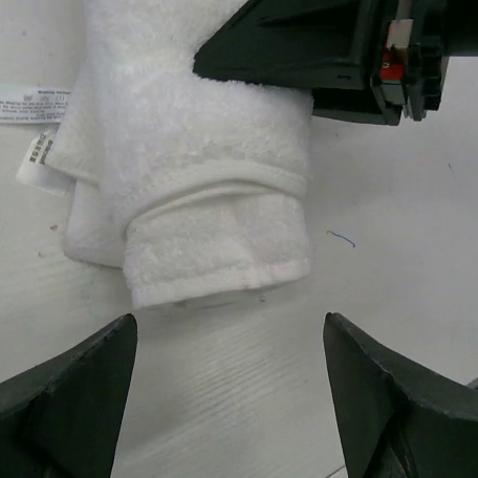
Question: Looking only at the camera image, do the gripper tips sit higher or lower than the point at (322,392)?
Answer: higher

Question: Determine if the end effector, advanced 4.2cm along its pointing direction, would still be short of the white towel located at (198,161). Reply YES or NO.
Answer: YES

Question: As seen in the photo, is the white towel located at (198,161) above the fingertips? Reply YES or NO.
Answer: YES

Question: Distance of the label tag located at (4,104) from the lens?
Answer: 21.0cm

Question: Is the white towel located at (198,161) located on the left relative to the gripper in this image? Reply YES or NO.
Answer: YES

